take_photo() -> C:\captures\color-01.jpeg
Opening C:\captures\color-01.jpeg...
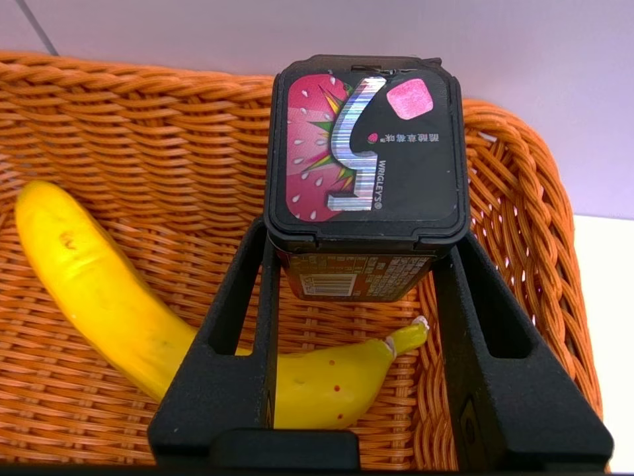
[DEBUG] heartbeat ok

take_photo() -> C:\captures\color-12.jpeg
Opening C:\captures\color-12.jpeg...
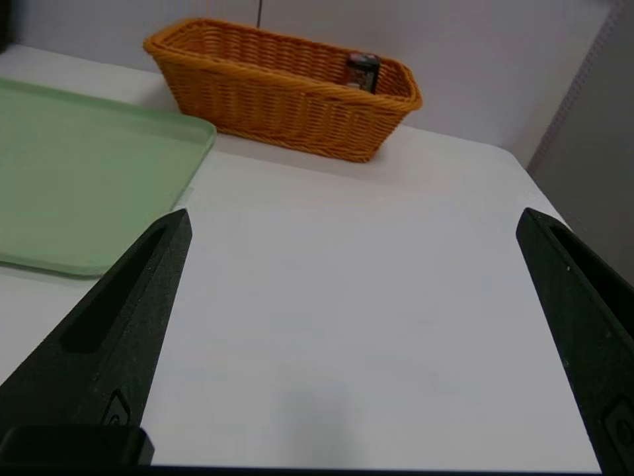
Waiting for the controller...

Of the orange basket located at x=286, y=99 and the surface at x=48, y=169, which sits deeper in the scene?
I think the orange basket located at x=286, y=99.
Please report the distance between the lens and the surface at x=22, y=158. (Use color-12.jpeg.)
Maybe 36.2 cm.
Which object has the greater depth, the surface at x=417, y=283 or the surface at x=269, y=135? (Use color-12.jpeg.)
The surface at x=269, y=135 is farther.
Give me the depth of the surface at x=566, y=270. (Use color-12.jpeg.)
Roughly 9.4 cm from the viewpoint.
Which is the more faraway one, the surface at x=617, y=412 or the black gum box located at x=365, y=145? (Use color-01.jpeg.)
The surface at x=617, y=412 is further away.
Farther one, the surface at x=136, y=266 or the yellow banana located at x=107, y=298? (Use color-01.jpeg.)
The more distant is the surface at x=136, y=266.
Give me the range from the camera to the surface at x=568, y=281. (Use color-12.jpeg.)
Roughly 9.4 cm from the viewpoint.
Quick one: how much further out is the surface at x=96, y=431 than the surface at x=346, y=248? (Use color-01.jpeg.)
10.3 cm more distance.
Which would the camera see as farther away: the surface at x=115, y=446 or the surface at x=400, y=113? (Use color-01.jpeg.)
The surface at x=115, y=446 is further.
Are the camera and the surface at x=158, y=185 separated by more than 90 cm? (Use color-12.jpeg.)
No.
